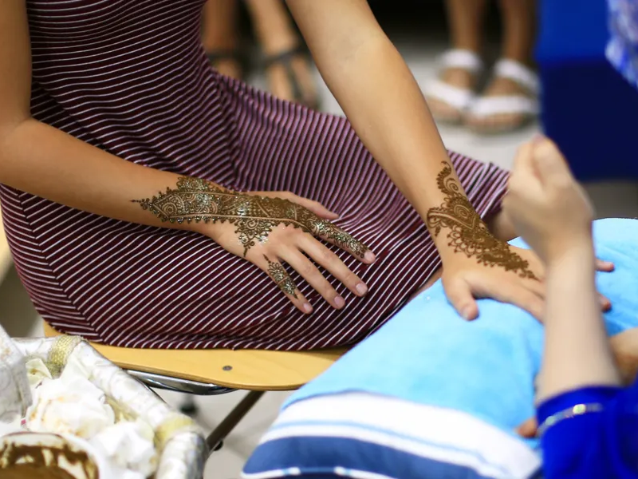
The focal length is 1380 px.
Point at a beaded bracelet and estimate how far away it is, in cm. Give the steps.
Location: (568, 415)
Opposite edges: (537, 428), (601, 404)
Apparent size = sqrt((601 - 537)**2 + (428 - 404)**2) = 68 px
Physical size ~ 5.6 cm
Distance from the camera = focal length * physical size / apparent size = 1380 * 5.6 / 68 = 113.6 cm
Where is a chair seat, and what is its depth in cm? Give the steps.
Location: (218, 361)
Opposite edges: (44, 334), (325, 370)
Apparent size = sqrt((325 - 44)**2 + (370 - 334)**2) = 283 px
Physical size ~ 30.9 cm
Distance from the camera = focal length * physical size / apparent size = 1380 * 30.9 / 283 = 150.7 cm
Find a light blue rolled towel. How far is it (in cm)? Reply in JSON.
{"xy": [509, 333], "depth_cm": 129.8}
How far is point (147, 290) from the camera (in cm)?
152.1
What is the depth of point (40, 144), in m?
1.450
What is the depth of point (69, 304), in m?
1.559
